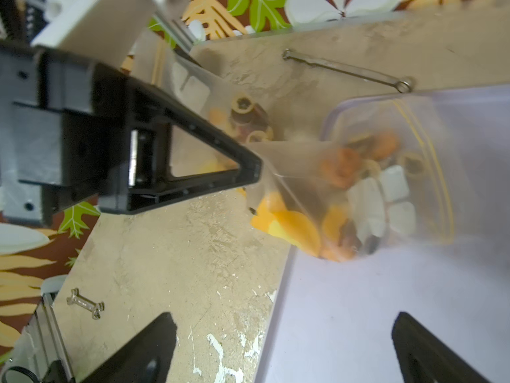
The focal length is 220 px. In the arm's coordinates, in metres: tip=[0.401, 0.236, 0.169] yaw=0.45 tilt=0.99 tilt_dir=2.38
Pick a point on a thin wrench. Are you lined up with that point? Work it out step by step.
Thin wrench: at (402, 83)
Where the gripper would land if it went straight down: (356, 317)
Error right in the picture ≈ 0.085 m
Error up in the picture ≈ 0.234 m
Picture right, in the arm's axes = (cos(yaw), sin(yaw)) = (cos(0.45), sin(0.45)) = (0.900, 0.435)
Picture up, in the arm's axes = (-sin(yaw), cos(yaw)) = (-0.435, 0.900)
Move = error right · picture right + error up · picture up = 0.085 · (0.900, 0.435) + 0.234 · (-0.435, 0.900) = (-0.025, 0.248) m
Target = tip + move = (0.401, 0.236) + (-0.025, 0.248) = (0.376, 0.484) m
Length of the move = √((-0.025)² + 0.248²) = 0.249 m
Lined up (within 0.02 m)? 0.249 ≥ 0.02, so no
